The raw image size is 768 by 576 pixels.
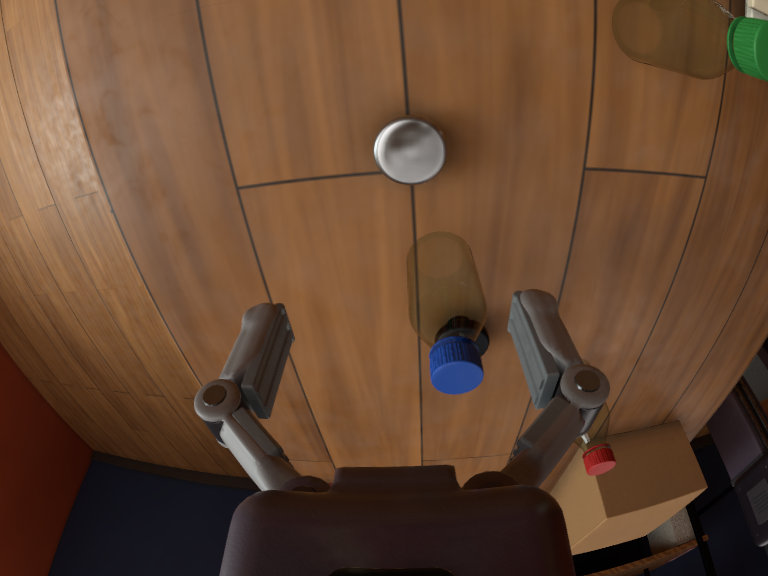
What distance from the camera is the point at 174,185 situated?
28.6 cm

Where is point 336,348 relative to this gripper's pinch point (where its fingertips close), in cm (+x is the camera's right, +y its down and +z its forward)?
(-5.4, 5.5, 27.7)

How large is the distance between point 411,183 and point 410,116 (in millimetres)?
49

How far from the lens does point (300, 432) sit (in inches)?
19.89

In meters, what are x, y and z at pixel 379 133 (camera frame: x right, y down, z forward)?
(-0.003, -0.104, 0.246)

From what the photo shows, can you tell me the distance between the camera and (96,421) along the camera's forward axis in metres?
2.18

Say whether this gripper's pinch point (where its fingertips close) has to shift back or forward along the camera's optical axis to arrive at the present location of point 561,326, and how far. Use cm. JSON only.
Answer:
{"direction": "back", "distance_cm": 2.2}

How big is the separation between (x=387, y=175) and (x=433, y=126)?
4.8cm

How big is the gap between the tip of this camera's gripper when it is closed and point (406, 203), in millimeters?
191

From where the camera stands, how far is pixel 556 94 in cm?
23.5

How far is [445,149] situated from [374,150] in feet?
0.16

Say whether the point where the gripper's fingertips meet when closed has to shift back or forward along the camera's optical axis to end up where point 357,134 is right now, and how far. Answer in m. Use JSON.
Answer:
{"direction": "forward", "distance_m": 0.143}

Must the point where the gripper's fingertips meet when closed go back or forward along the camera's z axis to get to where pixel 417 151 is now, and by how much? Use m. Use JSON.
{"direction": "forward", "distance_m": 0.132}

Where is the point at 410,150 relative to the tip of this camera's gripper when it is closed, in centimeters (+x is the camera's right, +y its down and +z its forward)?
(1.3, -10.2, 13.2)

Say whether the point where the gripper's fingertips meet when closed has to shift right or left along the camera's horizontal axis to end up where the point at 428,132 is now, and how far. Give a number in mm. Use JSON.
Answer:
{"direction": "right", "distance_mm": 25}

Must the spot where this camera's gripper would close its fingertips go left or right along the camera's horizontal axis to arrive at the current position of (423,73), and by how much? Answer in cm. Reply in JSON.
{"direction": "right", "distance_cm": 2.2}

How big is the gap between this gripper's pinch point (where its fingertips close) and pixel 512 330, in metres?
0.04

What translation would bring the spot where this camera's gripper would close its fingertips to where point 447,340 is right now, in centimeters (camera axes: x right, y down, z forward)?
(3.4, 2.3, 10.8)

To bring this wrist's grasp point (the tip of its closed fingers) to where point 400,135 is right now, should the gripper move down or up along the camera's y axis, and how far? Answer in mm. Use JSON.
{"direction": "up", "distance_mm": 111}

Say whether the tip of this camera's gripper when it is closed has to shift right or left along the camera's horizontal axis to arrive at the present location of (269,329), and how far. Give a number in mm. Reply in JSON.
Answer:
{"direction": "left", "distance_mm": 38}
